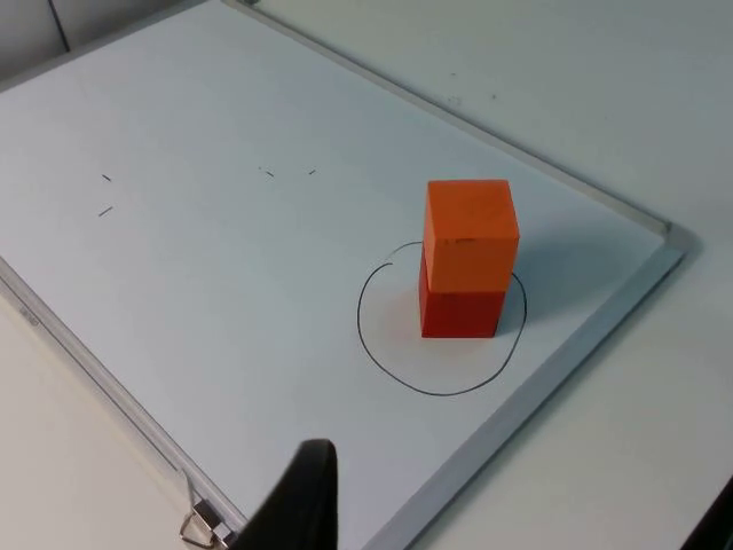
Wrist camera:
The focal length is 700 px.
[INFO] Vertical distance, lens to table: 39.2 centimeters
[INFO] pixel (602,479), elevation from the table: 0.0 centimeters
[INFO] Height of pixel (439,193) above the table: 10.7 centimeters
